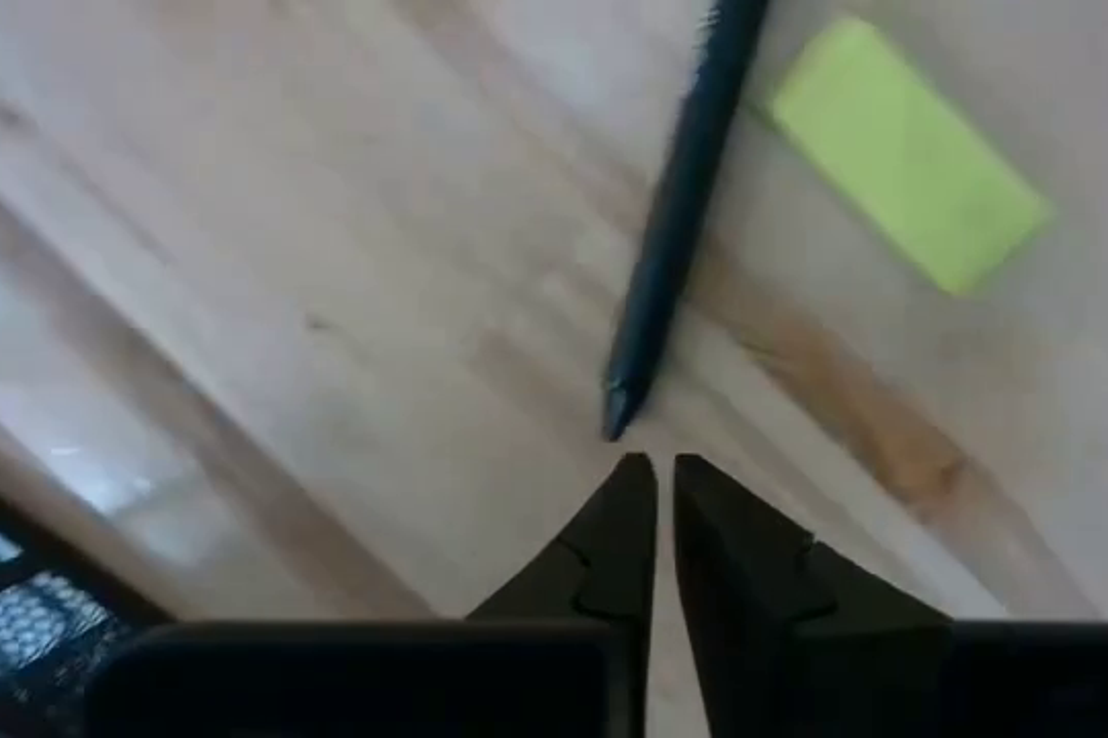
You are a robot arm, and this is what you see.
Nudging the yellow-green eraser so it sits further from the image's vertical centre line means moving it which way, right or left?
right

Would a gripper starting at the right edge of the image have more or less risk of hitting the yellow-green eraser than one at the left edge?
more

